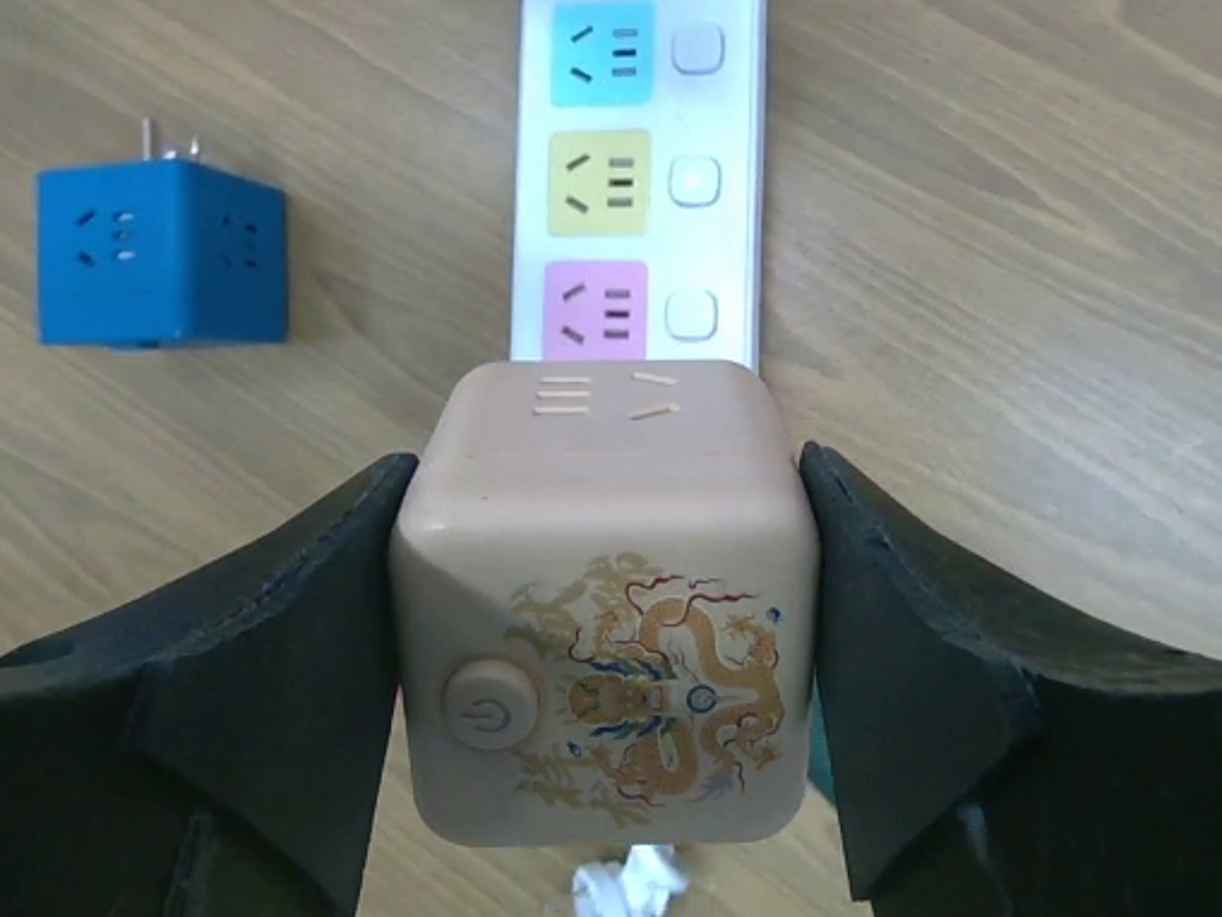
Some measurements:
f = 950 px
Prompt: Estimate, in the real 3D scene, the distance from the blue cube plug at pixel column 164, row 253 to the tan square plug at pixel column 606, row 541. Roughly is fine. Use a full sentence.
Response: Measured point to point, the blue cube plug at pixel column 164, row 253 and the tan square plug at pixel column 606, row 541 are 25 cm apart.

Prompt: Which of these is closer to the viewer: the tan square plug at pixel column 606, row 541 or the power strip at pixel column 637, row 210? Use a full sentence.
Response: Comparing the tan square plug at pixel column 606, row 541 with the power strip at pixel column 637, row 210, the nearer to the camera is the tan square plug.

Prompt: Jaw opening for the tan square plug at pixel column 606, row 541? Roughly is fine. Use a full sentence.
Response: To fit around the tan square plug at pixel column 606, row 541, the fingers should spread 5 cm.

